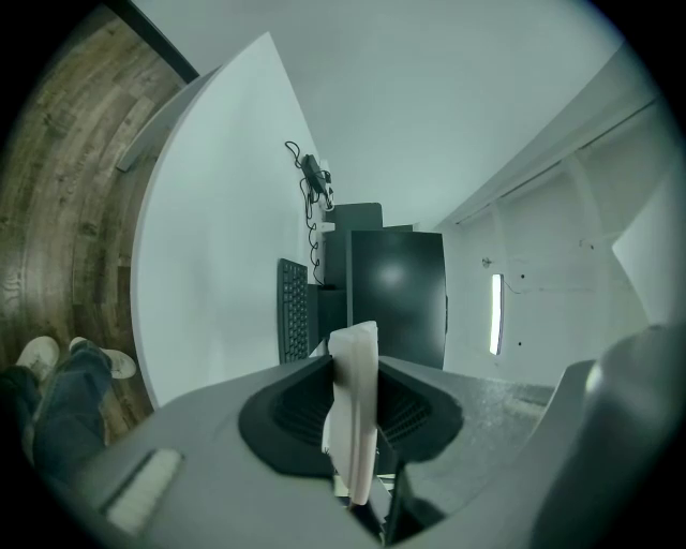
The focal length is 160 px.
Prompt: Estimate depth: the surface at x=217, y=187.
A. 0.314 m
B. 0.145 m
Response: B

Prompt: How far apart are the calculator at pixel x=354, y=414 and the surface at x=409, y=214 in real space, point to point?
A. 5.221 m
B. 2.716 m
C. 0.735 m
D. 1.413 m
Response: B

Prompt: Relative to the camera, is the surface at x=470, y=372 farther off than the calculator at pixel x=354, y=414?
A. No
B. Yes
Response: B

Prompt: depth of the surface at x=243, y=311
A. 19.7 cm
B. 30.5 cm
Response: A

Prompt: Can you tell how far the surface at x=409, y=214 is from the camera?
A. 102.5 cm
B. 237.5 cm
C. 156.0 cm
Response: B

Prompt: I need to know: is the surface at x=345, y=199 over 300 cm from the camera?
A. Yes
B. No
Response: B

